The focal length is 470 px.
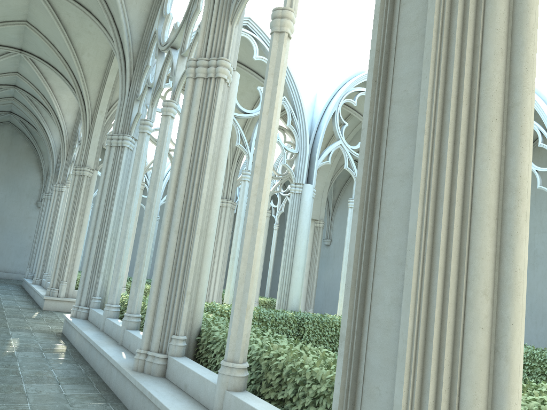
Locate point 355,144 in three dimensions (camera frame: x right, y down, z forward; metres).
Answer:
(3.09, -2.27, 17.86)

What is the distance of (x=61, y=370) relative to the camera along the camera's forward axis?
6296 millimetres

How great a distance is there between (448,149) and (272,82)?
2.51m

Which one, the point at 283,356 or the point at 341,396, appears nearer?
the point at 341,396

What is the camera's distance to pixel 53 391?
528 cm

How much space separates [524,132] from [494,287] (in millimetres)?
710

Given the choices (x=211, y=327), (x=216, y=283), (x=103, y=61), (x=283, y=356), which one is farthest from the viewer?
(x=216, y=283)

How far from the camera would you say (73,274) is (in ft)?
43.9

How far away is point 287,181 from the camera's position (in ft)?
86.7

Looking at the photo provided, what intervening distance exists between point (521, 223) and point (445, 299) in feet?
1.53

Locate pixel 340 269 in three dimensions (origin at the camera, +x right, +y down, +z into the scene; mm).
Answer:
(3222, 3094, 22769)

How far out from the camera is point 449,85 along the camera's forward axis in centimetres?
225

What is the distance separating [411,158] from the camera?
2.38 metres

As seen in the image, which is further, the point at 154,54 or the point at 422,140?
the point at 154,54

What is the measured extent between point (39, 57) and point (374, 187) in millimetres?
15504

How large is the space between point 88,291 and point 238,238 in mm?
3455

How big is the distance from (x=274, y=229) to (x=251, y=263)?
53.8ft

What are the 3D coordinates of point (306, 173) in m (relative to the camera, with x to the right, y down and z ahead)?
(0.87, -0.81, 12.31)

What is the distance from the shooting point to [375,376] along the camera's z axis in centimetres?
229

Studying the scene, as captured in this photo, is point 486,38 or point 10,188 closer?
point 486,38

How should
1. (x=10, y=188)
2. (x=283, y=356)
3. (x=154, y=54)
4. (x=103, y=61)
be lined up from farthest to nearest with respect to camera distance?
(x=10, y=188) → (x=103, y=61) → (x=154, y=54) → (x=283, y=356)

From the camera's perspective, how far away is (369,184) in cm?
254

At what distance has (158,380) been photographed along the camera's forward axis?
4911mm
